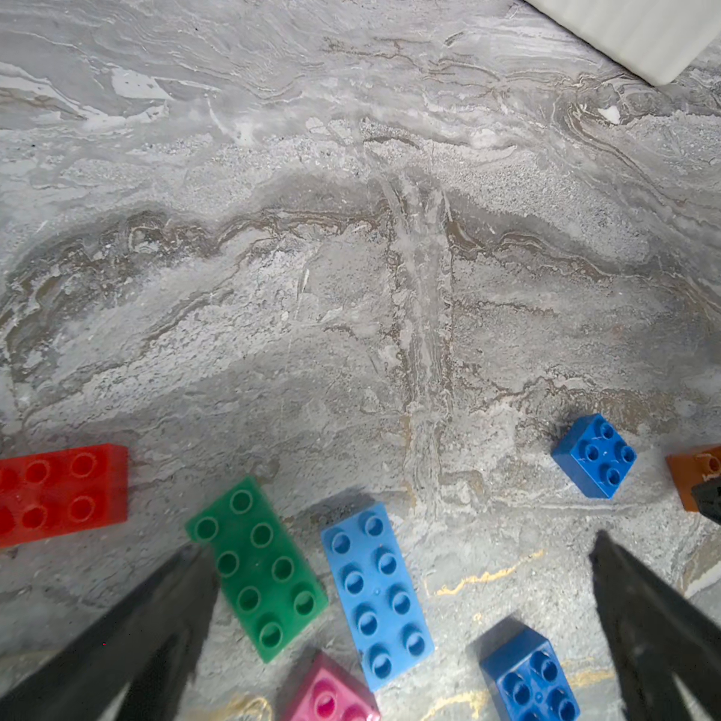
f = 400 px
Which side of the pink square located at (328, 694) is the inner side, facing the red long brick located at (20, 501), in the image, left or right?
left
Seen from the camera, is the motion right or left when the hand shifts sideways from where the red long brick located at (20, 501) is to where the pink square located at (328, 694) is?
right
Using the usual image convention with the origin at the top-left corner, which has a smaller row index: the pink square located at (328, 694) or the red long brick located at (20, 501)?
the red long brick
